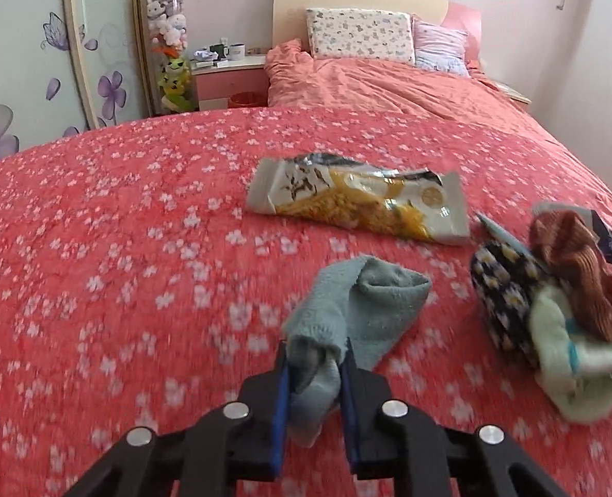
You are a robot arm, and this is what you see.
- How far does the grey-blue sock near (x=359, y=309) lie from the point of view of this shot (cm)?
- About 13.1 cm.
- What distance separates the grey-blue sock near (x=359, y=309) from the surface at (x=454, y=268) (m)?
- It comes to 0.091 m.
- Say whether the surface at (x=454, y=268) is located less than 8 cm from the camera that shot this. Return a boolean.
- false
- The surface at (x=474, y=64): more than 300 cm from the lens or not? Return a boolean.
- false
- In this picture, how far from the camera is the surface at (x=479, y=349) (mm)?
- About 145 mm from the camera.
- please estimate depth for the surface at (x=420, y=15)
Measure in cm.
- Its depth is about 158.8 cm.
